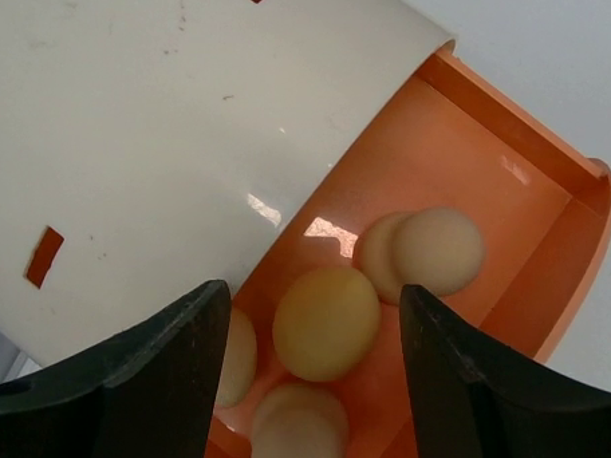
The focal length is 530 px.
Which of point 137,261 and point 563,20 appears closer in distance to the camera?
point 137,261

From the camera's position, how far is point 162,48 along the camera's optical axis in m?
0.159

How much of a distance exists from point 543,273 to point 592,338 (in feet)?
0.816

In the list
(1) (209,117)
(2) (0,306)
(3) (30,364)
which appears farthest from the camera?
(3) (30,364)

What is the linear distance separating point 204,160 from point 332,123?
39 mm

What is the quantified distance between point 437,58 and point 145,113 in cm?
11.1

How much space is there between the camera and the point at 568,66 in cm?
41.1

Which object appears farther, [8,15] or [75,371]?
[8,15]

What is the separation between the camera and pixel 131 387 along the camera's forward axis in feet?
0.269

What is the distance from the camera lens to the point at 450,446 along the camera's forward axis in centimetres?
8.8

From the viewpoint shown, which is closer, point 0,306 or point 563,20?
point 0,306

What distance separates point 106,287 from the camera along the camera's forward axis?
15.9 centimetres

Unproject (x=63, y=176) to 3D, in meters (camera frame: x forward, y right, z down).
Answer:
(0.158, -0.071, -0.016)

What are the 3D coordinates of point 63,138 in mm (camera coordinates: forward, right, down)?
(158, -71, -27)

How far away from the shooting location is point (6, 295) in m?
0.177

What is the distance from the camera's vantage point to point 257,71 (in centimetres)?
15.8

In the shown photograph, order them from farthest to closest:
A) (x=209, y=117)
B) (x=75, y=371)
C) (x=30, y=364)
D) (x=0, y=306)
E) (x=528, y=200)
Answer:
(x=30, y=364)
(x=528, y=200)
(x=0, y=306)
(x=209, y=117)
(x=75, y=371)

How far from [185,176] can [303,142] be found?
35 mm

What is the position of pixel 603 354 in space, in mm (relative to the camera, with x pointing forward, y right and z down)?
(386, 229, 96)

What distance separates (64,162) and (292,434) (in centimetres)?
11.9

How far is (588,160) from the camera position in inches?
7.66

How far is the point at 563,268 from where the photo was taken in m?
0.177

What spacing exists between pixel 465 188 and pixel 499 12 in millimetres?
272
